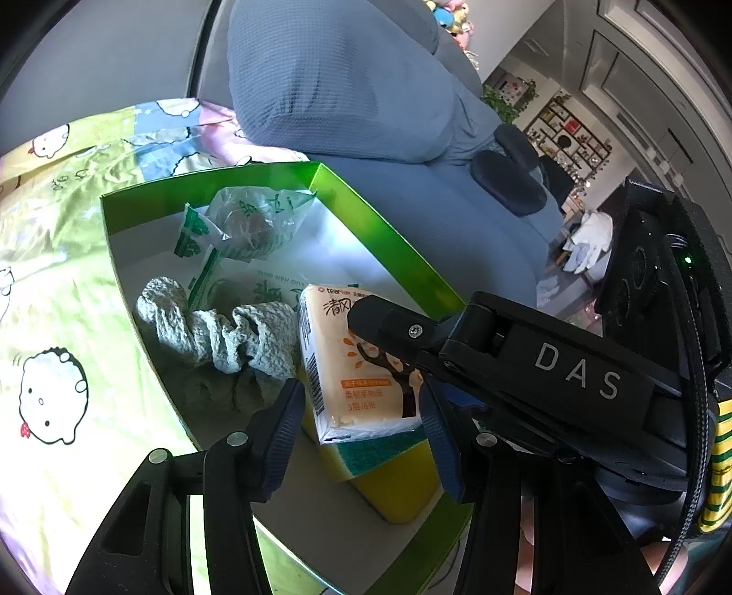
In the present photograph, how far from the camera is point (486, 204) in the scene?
0.870m

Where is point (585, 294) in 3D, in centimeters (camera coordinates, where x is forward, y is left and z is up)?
(306.5, -312.7, 25.8)

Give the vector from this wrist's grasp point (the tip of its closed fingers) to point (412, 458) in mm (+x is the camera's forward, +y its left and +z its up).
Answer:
(27, -31, -56)

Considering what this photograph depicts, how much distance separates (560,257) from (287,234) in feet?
11.702

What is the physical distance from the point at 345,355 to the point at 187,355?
6.7 centimetres

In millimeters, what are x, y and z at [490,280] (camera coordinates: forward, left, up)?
(478, -233, 60)

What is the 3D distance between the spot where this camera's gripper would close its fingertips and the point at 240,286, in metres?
0.084

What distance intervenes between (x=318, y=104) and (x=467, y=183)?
786 mm

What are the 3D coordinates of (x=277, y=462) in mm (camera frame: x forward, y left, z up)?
(74, 26, -45)

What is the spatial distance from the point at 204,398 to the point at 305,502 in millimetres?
83

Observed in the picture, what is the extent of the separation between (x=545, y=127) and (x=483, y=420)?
4.861m

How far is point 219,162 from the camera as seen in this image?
1.003ft

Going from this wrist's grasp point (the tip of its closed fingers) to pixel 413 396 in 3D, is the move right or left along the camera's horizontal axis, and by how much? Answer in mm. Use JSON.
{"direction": "right", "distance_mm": 22}

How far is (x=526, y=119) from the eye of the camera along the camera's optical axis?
299.9 cm

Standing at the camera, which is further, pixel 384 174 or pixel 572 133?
pixel 572 133

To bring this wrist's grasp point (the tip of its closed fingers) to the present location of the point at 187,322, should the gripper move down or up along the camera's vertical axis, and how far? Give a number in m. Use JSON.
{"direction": "up", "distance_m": 0.031}

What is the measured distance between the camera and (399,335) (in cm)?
9.4

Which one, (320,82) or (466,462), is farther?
(320,82)

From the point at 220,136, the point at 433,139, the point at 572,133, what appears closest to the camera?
the point at 220,136

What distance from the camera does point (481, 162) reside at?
1042mm

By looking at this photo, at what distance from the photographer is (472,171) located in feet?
3.512

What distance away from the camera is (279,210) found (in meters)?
0.182

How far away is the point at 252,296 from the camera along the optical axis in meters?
0.142

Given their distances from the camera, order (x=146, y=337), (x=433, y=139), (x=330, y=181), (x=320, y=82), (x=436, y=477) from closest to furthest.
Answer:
(x=146, y=337) → (x=436, y=477) → (x=330, y=181) → (x=320, y=82) → (x=433, y=139)

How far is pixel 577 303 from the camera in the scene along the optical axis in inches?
115.84

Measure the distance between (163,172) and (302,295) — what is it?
273 mm

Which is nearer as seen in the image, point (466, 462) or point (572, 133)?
point (466, 462)
